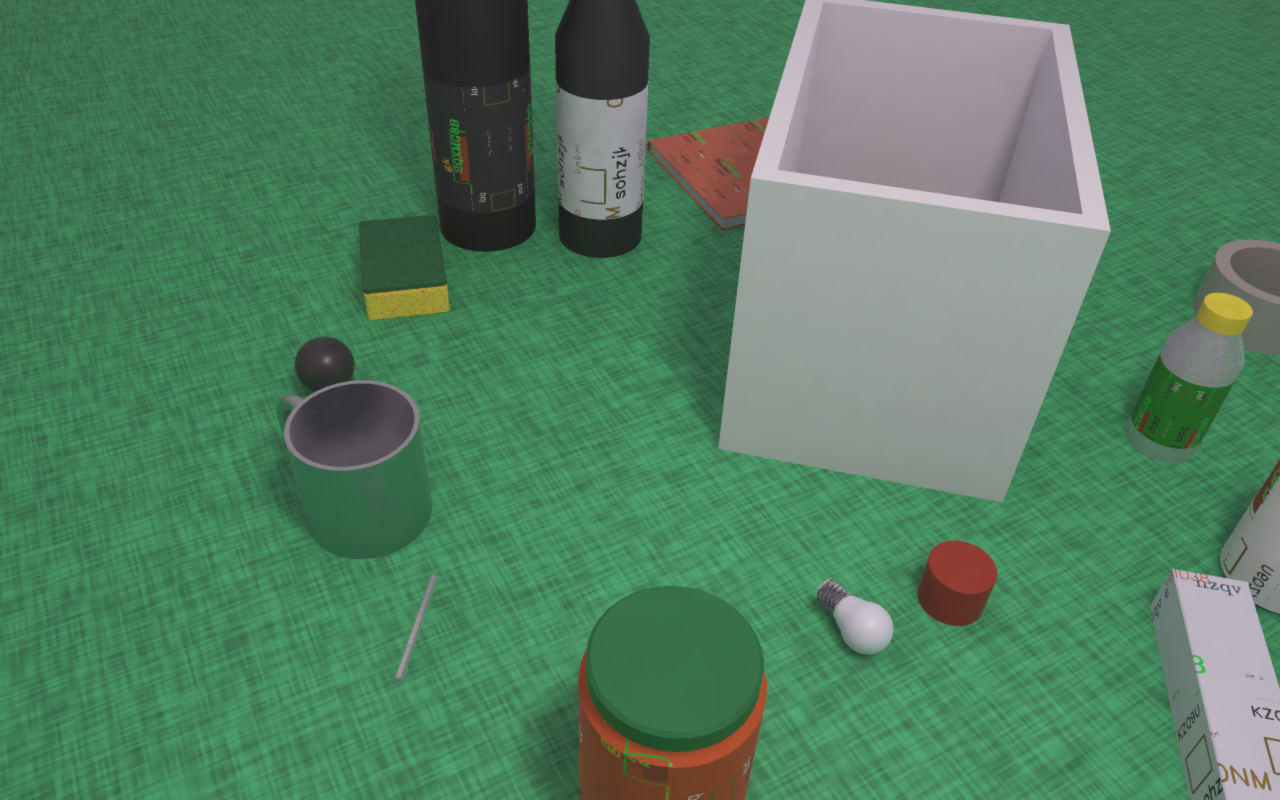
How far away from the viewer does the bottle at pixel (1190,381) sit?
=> Around 70.1 centimetres.
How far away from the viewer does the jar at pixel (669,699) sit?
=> Around 44.7 centimetres.
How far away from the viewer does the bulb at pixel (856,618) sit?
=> Around 60.2 centimetres.
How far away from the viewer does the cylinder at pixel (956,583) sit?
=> Around 61.6 centimetres.
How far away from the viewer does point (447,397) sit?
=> Around 77.3 centimetres.
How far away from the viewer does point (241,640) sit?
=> Around 60.8 centimetres.
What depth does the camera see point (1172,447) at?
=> About 73.7 centimetres.
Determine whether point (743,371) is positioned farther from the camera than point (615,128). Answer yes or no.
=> No.
